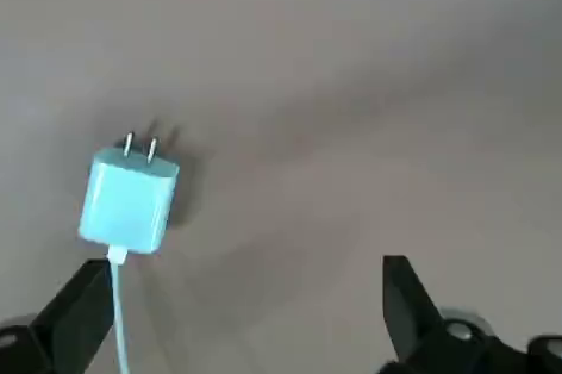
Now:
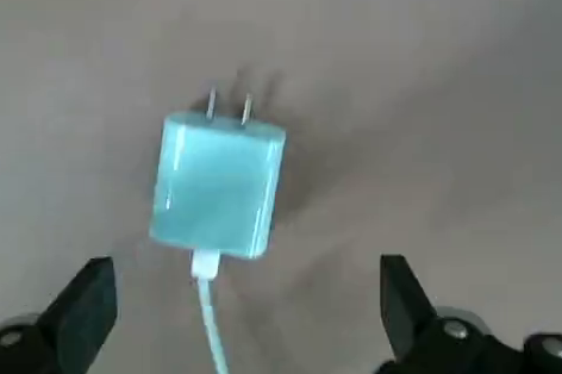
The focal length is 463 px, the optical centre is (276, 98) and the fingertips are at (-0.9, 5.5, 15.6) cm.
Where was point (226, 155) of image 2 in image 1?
[133, 186]
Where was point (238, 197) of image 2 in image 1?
[140, 214]
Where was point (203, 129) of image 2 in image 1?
[118, 167]
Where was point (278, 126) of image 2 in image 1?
[174, 163]
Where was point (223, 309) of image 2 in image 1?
[127, 285]
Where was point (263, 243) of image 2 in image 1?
[158, 243]
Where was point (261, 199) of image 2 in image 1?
[156, 216]
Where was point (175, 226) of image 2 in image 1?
[97, 229]
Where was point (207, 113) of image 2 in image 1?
[124, 152]
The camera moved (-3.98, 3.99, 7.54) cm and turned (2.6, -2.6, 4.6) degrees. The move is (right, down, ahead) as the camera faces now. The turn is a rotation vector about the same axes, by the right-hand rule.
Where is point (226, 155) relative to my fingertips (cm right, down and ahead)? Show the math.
Match in image 1: (133, 186)
Lens distortion: small
With the camera's turn undone = (133, 186) rotated by (-2.6, 2.6, -4.6) degrees = (163, 217)
Disparity in x = 163 − 226 = -63 px
Pixels from centre = 163 − 276 = -113 px
Depth = (focal length × move right − pixels from centre × move ahead) ÷ disparity = (463 × (-3.98) − (-113) × 7.54) ÷ (-63) = (-1842.74 − (-852.02)) ÷ (-63) = -990.72 ÷ (-63) = 15.7 cm
Right of the camera = (x − centre x) × depth ÷ focal length = (226 − 276) × 15.7 ÷ 463 = -1.7 cm
Down from the camera = (y − centre y) × depth ÷ focal length = (155 − 98) × 15.7 ÷ 463 = 1.9 cm
From the fingertips = (right, down, depth) − fingertips = (-1.7, 1.9, 15.7) − (-0.9, 5.5, 15.6) = (-0.8, -3.6, 0.1) cm
Between the fingers? no
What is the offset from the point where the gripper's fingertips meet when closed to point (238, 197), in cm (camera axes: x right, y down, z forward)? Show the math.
Match in image 1: (140, 214)
Lens distortion: small
With the camera's turn undone = (140, 214) rotated by (-2.6, 2.6, -4.6) degrees = (171, 245)
Disparity in x = 171 − 238 = -67 px
Pixels from centre = 171 − 276 = -105 px
Depth = (focal length × move right − pixels from centre × move ahead) ÷ disparity = (463 × (-3.98) − (-105) × 7.54) ÷ (-67) = (-1842.74 − (-791.7)) ÷ (-67) = -1051.04 ÷ (-67) = 15.7 cm
Right of the camera = (x − centre x) × depth ÷ focal length = (238 − 276) × 15.7 ÷ 463 = -1.3 cm
Down from the camera = (y − centre y) × depth ÷ focal length = (197 − 98) × 15.7 ÷ 463 = 3.4 cm
From the fingertips = (right, down, depth) − fingertips = (-1.3, 3.4, 15.7) − (-0.9, 5.5, 15.6) = (-0.4, -2.1, 0.1) cm
Between the fingers? no
